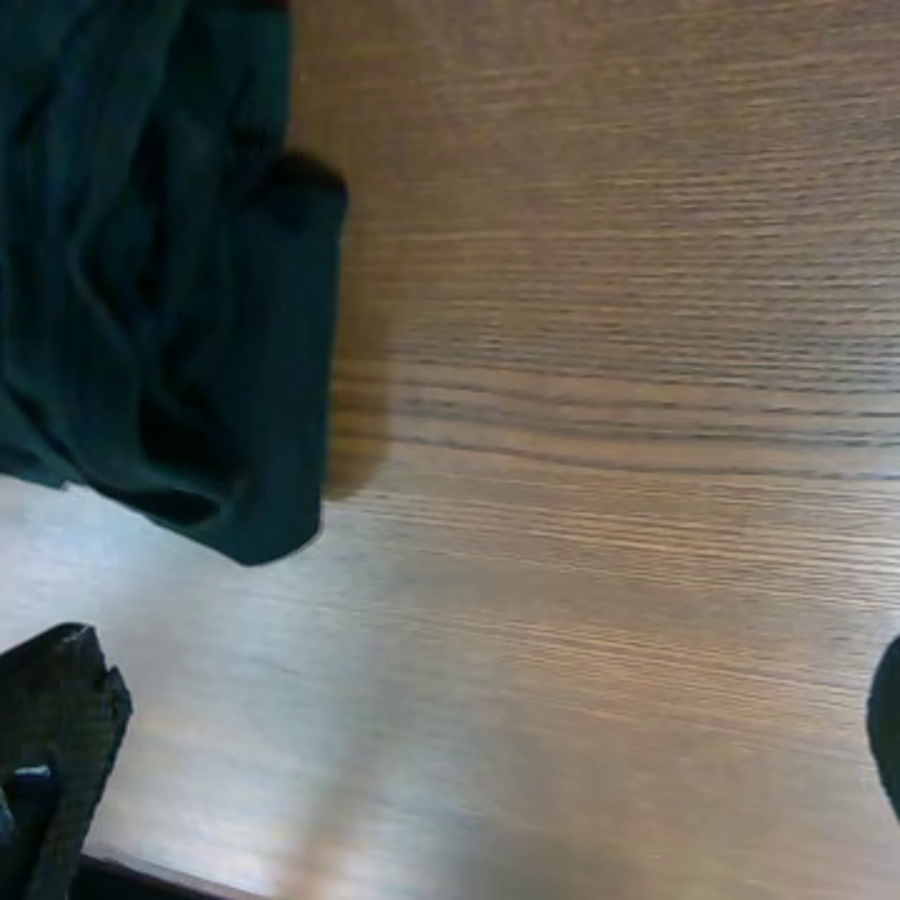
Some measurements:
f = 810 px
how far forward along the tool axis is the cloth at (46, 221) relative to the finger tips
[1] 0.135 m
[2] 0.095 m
1
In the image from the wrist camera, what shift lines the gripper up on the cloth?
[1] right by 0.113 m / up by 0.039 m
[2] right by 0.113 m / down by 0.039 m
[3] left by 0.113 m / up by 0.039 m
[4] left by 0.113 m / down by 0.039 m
3
